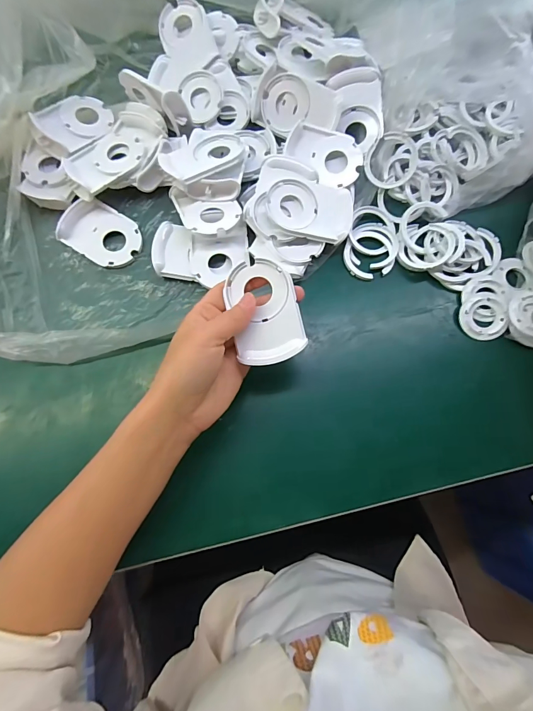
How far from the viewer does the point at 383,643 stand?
0.240 m

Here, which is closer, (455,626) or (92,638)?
(455,626)

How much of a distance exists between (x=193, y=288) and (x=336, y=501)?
0.241 metres

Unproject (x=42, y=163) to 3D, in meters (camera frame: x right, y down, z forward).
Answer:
(-0.242, -0.207, 0.387)

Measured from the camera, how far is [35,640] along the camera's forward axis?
0.749 ft

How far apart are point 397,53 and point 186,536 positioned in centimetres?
52.4

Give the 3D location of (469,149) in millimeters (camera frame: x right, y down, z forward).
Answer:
(219, -222, 388)

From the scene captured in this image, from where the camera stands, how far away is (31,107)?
38.5cm

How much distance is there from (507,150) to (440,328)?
0.604 feet

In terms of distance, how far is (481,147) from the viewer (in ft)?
1.252

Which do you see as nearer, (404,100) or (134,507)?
(134,507)

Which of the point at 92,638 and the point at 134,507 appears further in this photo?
the point at 92,638

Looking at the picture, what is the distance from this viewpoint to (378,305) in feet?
1.147

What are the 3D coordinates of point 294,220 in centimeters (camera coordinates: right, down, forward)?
(2.7, -13.0, 34.8)

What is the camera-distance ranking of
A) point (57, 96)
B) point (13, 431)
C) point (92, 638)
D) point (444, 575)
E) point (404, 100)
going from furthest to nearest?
point (92, 638), point (444, 575), point (57, 96), point (404, 100), point (13, 431)

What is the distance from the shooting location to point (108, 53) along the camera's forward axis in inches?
17.38

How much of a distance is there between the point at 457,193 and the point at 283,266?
0.201 metres

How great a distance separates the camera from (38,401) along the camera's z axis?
0.330 m

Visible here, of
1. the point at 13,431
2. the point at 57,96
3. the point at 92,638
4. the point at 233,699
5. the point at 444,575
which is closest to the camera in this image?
the point at 233,699

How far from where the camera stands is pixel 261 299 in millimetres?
294

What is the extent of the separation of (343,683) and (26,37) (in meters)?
0.603

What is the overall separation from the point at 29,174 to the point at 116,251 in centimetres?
13.1

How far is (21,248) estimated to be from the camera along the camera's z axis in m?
0.371
